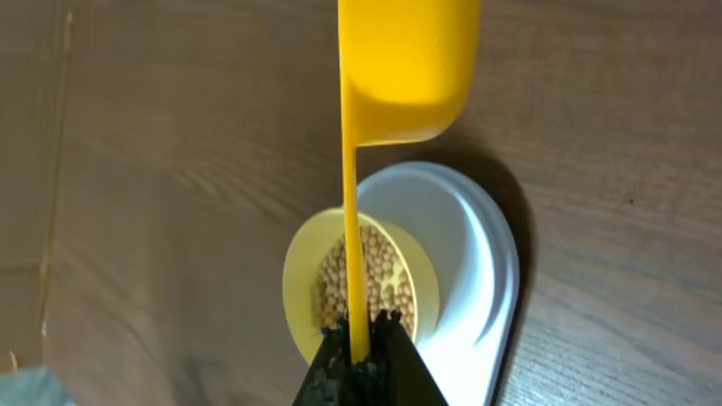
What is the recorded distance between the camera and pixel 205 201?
0.563 m

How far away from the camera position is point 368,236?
0.346 meters

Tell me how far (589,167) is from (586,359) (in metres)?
0.120

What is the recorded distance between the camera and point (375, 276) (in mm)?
348

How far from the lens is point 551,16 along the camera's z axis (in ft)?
1.024

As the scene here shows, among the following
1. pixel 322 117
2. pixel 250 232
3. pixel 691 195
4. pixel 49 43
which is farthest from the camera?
pixel 49 43

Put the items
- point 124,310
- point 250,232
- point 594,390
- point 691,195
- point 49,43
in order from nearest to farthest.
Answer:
point 691,195
point 594,390
point 250,232
point 124,310
point 49,43

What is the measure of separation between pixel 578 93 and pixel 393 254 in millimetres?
159

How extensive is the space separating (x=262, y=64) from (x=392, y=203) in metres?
0.244

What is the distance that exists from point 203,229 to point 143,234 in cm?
14.7

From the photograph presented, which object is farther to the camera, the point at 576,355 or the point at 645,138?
the point at 576,355

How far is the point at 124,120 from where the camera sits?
695 millimetres

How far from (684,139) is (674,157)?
0.036 feet

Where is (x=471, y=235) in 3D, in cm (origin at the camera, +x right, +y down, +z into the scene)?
(7.1, 2.1, 30.8)

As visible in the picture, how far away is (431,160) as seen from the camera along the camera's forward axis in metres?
0.370

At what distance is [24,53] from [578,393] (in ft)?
3.076

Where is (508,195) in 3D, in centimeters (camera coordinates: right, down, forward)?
(10.2, -0.5, 33.2)

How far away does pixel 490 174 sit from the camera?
34.0 cm

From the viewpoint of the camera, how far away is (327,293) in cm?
36.4

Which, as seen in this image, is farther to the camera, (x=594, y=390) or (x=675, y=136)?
(x=594, y=390)

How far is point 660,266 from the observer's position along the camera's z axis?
27.6 cm

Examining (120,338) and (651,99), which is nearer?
(651,99)

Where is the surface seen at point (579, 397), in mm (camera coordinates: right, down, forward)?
(138, 123, 305)
